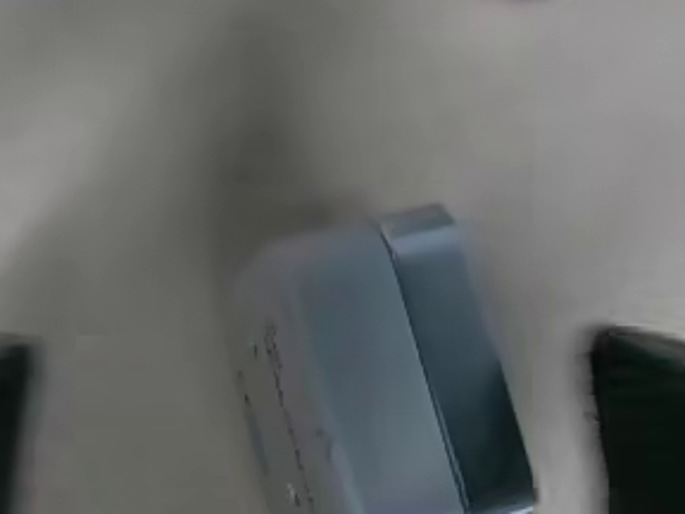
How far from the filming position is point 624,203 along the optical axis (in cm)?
16.6

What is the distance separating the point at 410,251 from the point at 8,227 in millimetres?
60

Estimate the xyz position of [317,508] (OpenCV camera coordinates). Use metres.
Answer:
(-0.003, 0.030, 0.110)

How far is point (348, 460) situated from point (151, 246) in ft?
0.168

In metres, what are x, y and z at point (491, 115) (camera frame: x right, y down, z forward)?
(0.024, -0.023, 0.163)

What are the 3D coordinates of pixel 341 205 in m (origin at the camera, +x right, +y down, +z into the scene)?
(-0.001, -0.008, 0.151)

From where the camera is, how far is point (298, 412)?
113mm

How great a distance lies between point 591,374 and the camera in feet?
0.326

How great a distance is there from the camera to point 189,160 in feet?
0.478

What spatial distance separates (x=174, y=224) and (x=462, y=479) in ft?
0.196

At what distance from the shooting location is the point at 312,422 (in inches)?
4.31

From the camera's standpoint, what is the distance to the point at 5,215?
0.135 metres

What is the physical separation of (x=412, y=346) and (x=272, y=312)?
1.8 cm

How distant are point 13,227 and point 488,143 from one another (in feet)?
0.258

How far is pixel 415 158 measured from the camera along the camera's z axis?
157 mm

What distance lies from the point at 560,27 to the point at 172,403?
94 millimetres

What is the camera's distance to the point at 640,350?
0.311 ft

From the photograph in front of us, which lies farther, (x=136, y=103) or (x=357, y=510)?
(x=136, y=103)

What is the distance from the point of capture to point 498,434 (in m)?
0.111

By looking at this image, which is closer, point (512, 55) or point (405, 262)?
point (405, 262)
